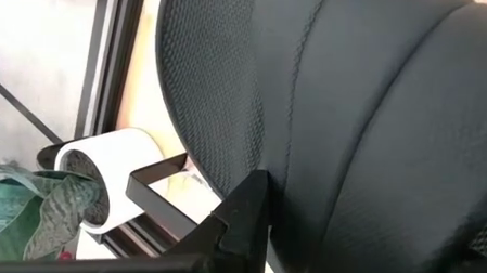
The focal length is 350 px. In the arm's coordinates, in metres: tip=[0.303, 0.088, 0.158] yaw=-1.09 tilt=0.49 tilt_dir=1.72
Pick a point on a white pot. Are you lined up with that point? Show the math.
White pot: at (123, 151)
Spot straight below the gripper: (302, 190)
Error right in the picture ≈ -0.257 m
Error up in the picture ≈ -0.051 m, after correcting for the viewing angle (in raw pixels, the point is above the landing spot)
Picture right, in the arm's axes = (cos(yaw), sin(yaw)) = (cos(-1.09), sin(-1.09)) = (0.462, -0.887)
Picture up, in the arm's axes = (-sin(yaw), cos(yaw)) = (0.887, 0.462)
Move = error right × picture right + error up × picture up = -0.257 × (0.462, -0.887) + (-0.051) × (0.887, 0.462) = (-0.164, 0.204) m
Target = tip + move = (0.303, 0.088) + (-0.164, 0.204) = (0.139, 0.292) m
Length of the move = √((-0.164)² + 0.204²) = 0.262 m
Lined up (within 0.02 m)? 0.262 ≥ 0.02, so no
